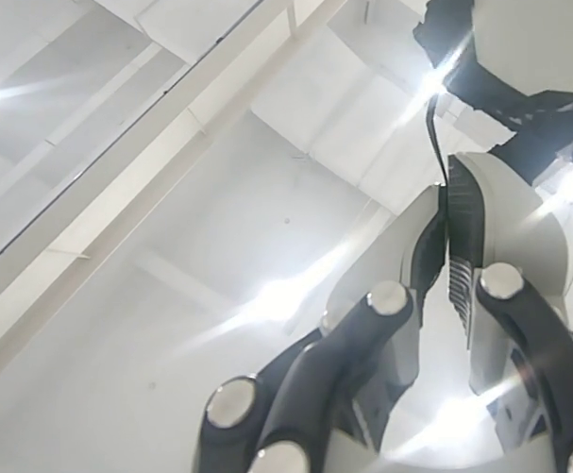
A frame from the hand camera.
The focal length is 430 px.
Judging from the image, how far is the spot at (146, 255) from the spot at (556, 336) (metres)? Number only.
5.14

distance camera the spot at (364, 3)
Answer in metres. Number only.
5.29

In three-dimensional space, how far apart are the spot at (277, 230) and the spot at (130, 52) (metres)? Number only.
2.30

distance from camera to the spot at (146, 255) (metres)? Number only.
5.03

distance from camera to the spot at (497, 4) (metres)? Number only.
0.11

Report the depth value at the spot at (556, 336). Answer in metres. Number only.
0.07

What's the depth to the spot at (277, 230) (metres)? Number only.
5.21

